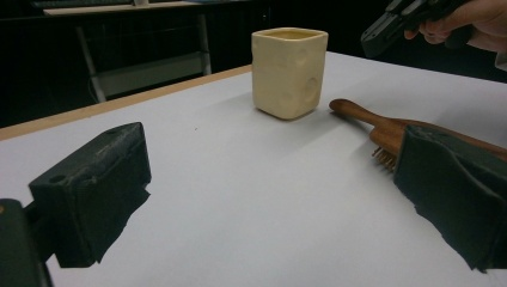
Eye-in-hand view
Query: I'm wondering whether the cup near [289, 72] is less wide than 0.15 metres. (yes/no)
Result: yes
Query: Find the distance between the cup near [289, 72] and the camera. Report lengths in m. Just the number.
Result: 0.320
